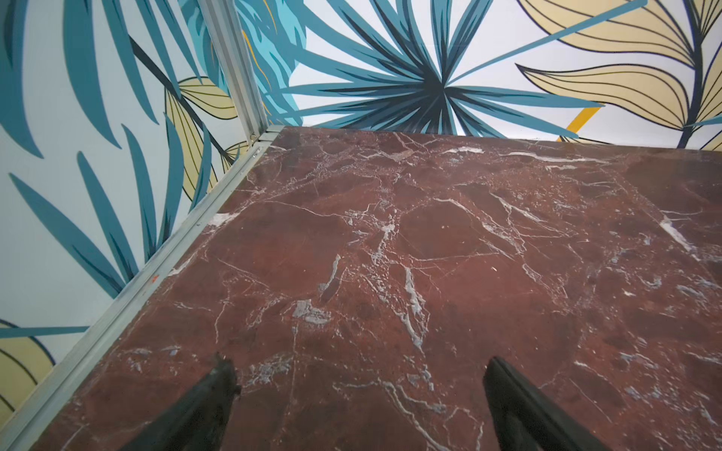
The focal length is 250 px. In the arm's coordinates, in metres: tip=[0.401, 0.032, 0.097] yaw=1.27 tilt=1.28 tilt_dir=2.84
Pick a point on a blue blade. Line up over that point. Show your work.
Blue blade: at (61, 227)
Going straight down, the gripper lands at: (360, 422)
Offset right in the picture: about -0.259 m
Offset up in the picture: about 0.123 m
Picture right, in the arm's axes = (cos(yaw), sin(yaw)) = (cos(1.27), sin(1.27)) = (0.296, 0.955)
Picture up, in the arm's axes = (-sin(yaw), cos(yaw)) = (-0.955, 0.296)
Move = offset right * picture right + offset up * picture up = -0.259 * (0.296, 0.955) + 0.123 * (-0.955, 0.296) = (-0.194, -0.211) m
New position = tip + move = (0.401, 0.032) + (-0.194, -0.211) = (0.207, -0.179) m
Distance to move = sqrt((-0.194)^2 + (-0.211)^2) = 0.287 m
Already lined up (within 0.02 m)? 0.287 >= 0.02, so no
